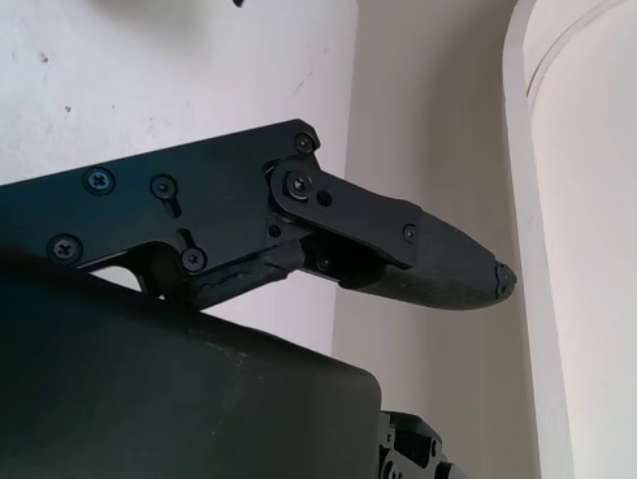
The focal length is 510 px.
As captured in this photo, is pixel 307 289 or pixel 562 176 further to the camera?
pixel 562 176

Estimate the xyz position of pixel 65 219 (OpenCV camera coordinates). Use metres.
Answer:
(-0.035, -0.003, 0.073)

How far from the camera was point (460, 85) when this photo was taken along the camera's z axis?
908 mm

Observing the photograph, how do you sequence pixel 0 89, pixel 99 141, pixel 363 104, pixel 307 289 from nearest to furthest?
pixel 0 89 < pixel 99 141 < pixel 307 289 < pixel 363 104

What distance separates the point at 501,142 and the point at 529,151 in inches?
4.26

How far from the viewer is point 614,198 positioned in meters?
0.801

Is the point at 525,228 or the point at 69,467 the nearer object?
the point at 69,467

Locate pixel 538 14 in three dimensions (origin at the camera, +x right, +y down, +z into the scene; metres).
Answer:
(0.402, -0.409, 0.918)

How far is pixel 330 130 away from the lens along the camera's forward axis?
2.504 ft

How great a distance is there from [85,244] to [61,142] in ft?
0.737

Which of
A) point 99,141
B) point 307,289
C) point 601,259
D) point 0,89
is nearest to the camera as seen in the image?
point 0,89

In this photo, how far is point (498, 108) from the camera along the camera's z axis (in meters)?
0.878

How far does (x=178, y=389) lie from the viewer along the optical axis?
63 millimetres

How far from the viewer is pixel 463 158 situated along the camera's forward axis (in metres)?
0.853

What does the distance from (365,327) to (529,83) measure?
57.0 cm

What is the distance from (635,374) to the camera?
0.683 m

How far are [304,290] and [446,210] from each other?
311 mm

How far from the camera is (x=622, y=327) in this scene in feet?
2.341

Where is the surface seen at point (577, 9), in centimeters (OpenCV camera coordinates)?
(51.5, -45.6, 99.6)

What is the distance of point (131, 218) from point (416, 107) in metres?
0.878

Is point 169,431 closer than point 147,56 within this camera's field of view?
Yes

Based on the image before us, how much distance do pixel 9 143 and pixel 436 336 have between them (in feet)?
2.018

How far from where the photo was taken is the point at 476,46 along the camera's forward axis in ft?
3.066
